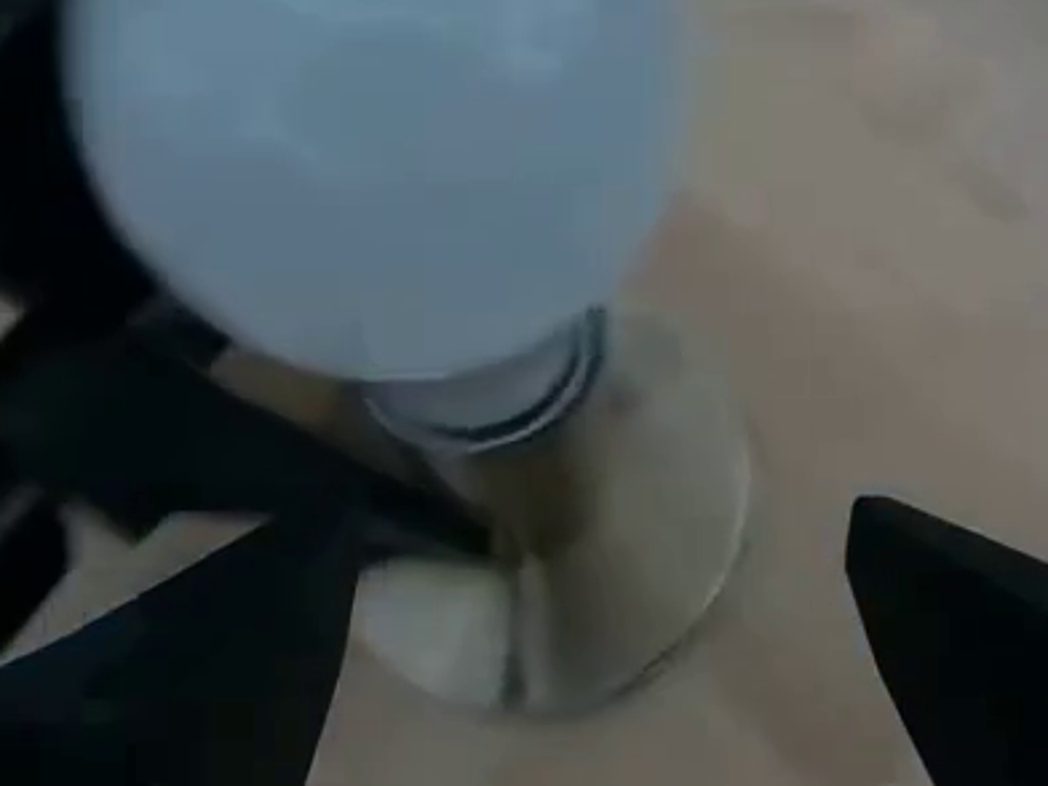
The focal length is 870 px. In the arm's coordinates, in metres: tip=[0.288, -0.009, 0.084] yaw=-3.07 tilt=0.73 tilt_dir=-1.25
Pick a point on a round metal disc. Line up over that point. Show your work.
Round metal disc: at (659, 514)
Spot straight below the gripper: (658, 594)
Offset right in the image ≈ 0.001 m
Offset up in the image ≈ 0.019 m
Image right, in the arm's axes = (cos(yaw), sin(yaw)) = (cos(-3.07), sin(-3.07)) = (-0.997, -0.072)
Image up, in the arm's axes = (-sin(yaw), cos(yaw)) = (0.072, -0.997)
Move = offset right × image right + offset up × image up = 0.001 × (-0.997, -0.072) + 0.019 × (0.072, -0.997) = (0.000, -0.019) m
Goal = tip + move = (0.288, -0.009) + (0.000, -0.019) = (0.288, -0.028) m
Distance to move = √(0.000² + (-0.019)²) = 0.019 m
Lined up already (within 0.02 m)? 0.019 < 0.02, so yes
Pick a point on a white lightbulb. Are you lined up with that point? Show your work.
White lightbulb: at (364, 129)
Spot straight below the gripper: (658, 594)
Offset right in the image ≈ -0.017 m
Offset up in the image ≈ 0.031 m
Image right, in the arm's axes = (cos(yaw), sin(yaw)) = (cos(-3.07), sin(-3.07)) = (-0.997, -0.072)
Image up, in the arm's axes = (-sin(yaw), cos(yaw)) = (0.072, -0.997)
Move = offset right × image right + offset up × image up = -0.017 × (-0.997, -0.072) + 0.031 × (0.072, -0.997) = (0.019, -0.030) m
Goal = tip + move = (0.288, -0.009) + (0.019, -0.030) = (0.307, -0.039) m
Distance to move = √(0.019² + (-0.030)²) = 0.036 m
Lined up (within 0.02 m)? 0.036 ≥ 0.02, so no
